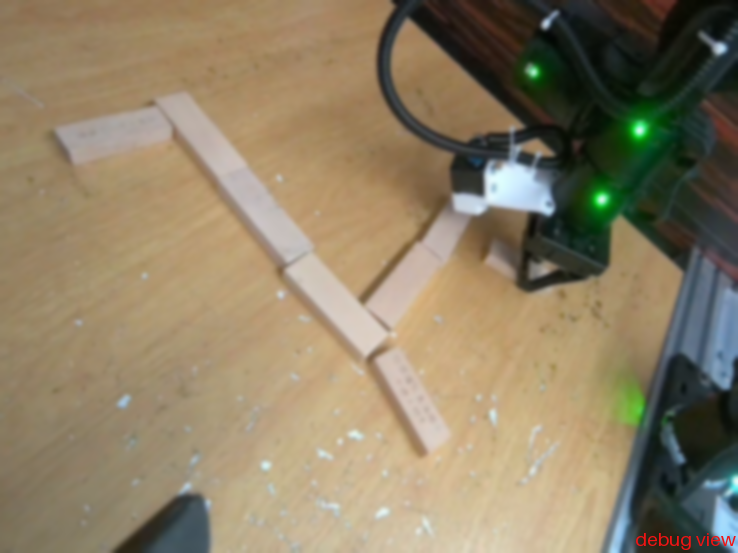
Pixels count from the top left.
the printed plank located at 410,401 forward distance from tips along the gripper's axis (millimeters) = 191
